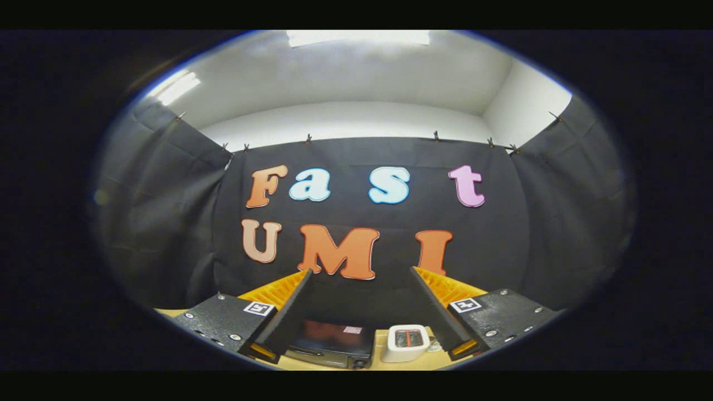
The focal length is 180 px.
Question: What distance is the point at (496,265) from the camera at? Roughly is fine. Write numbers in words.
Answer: seven hundred eighty-seven millimetres

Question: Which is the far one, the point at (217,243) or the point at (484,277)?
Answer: the point at (217,243)

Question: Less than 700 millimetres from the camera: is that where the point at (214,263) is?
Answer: no

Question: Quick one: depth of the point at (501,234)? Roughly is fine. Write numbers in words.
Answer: eight hundred fifty-three millimetres

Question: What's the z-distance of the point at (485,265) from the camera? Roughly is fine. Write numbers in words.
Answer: seven hundred ninety-six millimetres

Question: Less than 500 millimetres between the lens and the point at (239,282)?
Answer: no

